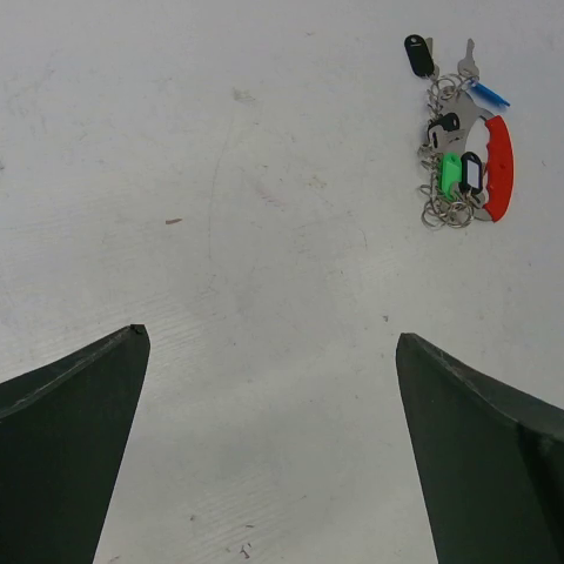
The distance between the lens and the green-capped key is 42.5 centimeters.
The left/right displacement of the green-capped key relative to the tool tip is 15.3 centimeters right.
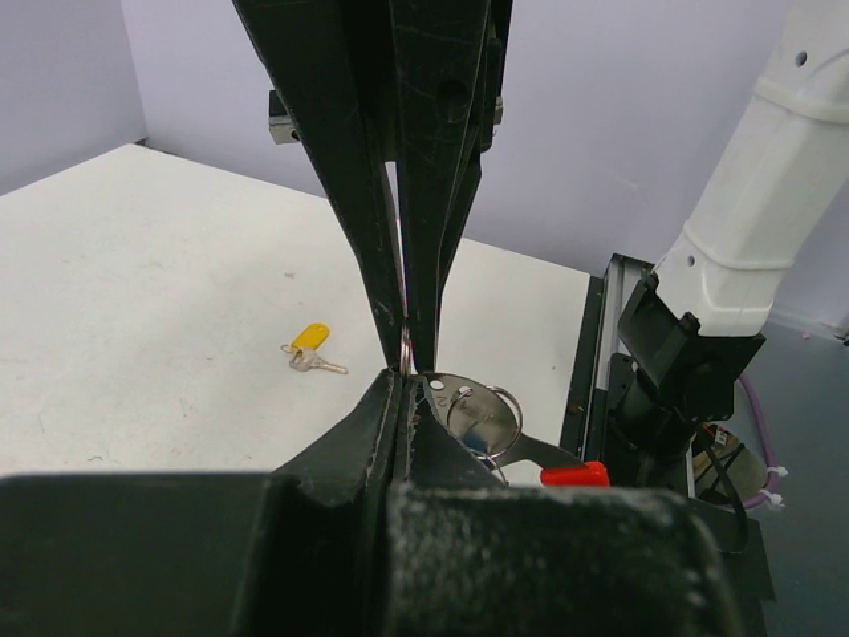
The distance between the lens and the yellow tag is 50.4 centimeters.
The left/right displacement of the yellow tag relative to the tool tip is 10.0 centimeters left.
